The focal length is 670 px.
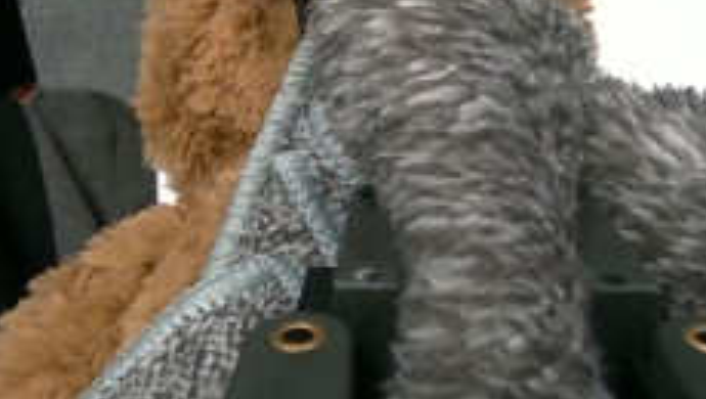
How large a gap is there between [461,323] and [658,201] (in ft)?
0.13

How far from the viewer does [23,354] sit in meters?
0.15

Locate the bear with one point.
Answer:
(213,44)

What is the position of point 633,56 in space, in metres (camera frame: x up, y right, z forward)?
(0.063, 0.124, 0.284)

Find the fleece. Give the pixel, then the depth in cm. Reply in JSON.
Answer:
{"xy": [471, 72], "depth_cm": 8.4}

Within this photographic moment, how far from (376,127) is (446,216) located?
17mm

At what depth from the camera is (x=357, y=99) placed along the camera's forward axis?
3.46 inches

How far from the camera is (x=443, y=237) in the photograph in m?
0.07

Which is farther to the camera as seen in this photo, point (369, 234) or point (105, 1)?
point (105, 1)

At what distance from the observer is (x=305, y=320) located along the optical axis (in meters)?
0.07

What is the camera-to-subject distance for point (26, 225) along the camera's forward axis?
339mm

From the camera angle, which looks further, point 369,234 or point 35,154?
point 35,154

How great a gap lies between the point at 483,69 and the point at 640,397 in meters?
0.04

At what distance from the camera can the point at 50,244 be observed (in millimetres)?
340

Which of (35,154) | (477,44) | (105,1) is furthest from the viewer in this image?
(105,1)

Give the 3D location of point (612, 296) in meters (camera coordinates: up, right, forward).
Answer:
(-0.011, 0.028, 0.071)

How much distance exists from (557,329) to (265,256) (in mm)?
46

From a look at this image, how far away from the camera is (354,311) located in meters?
0.07

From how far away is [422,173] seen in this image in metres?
0.08
